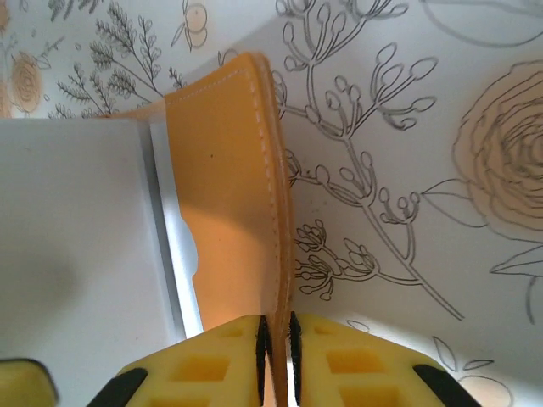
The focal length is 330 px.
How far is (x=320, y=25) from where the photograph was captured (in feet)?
0.295

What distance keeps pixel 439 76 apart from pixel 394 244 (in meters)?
0.044

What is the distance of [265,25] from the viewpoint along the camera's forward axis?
9.8 cm

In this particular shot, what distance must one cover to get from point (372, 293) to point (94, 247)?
85 mm

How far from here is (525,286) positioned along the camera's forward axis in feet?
0.255

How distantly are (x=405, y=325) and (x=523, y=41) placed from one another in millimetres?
75

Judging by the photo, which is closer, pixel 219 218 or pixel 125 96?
pixel 219 218

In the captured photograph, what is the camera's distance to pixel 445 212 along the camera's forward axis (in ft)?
0.274

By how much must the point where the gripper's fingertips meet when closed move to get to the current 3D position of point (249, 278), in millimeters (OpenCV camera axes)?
(-9, -13, 8)

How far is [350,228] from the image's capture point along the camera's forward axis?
97 mm

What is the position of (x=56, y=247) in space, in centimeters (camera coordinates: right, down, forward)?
(-6.1, 1.2, 9.1)

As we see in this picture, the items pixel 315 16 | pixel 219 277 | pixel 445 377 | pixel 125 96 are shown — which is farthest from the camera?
pixel 125 96

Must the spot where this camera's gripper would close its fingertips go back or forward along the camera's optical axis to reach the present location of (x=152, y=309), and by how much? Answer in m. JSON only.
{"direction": "forward", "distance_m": 0.026}

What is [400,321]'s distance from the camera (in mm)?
95

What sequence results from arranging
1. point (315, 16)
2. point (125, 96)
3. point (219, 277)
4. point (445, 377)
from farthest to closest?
1. point (125, 96)
2. point (219, 277)
3. point (315, 16)
4. point (445, 377)

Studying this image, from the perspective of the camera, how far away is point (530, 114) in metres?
0.071

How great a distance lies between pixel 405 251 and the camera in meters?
0.090

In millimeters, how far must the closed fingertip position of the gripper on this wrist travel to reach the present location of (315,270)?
22

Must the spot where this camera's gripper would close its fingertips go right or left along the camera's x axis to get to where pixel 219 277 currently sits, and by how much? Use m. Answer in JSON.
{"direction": "left", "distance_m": 0.020}

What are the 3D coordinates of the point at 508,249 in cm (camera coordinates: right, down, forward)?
(5.6, 1.1, 7.8)

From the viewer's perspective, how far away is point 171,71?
120 millimetres

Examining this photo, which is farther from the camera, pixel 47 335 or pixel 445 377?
pixel 47 335

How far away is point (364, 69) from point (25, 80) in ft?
0.578

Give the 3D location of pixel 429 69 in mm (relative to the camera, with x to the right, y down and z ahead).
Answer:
(37, -32, 79)

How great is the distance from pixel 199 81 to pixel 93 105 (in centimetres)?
6.5

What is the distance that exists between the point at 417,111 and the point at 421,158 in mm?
12
